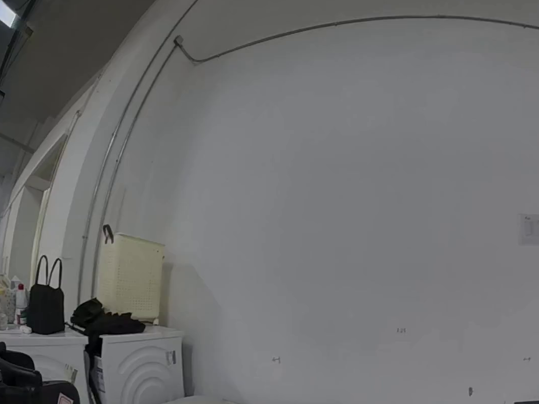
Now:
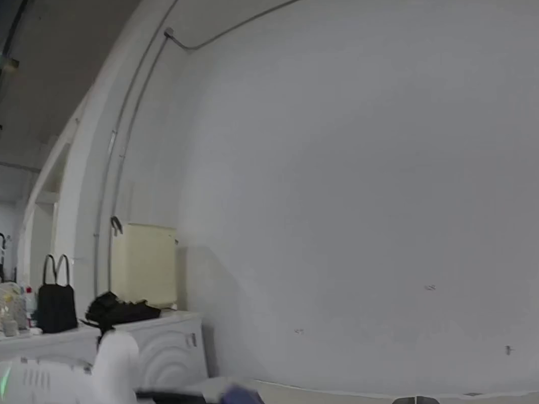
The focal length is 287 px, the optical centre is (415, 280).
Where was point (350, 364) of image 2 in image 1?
[323, 394]
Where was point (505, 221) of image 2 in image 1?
[475, 274]
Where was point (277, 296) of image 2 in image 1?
[257, 324]
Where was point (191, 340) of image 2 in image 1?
[171, 357]
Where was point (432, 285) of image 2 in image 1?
[404, 328]
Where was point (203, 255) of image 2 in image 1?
[188, 275]
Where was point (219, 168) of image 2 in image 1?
[212, 191]
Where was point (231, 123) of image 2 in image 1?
[228, 148]
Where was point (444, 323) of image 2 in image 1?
[412, 364]
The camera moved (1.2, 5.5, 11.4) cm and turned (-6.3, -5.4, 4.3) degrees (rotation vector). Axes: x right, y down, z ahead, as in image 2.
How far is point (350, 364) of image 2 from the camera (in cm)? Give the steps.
In image 1: (323, 394)
Lens distortion: too large to triangulate
Depth by eye: about 130.2 cm
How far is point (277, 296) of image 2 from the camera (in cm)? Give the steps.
In image 1: (257, 324)
Lens distortion: too large to triangulate
Depth by eye: about 136.3 cm
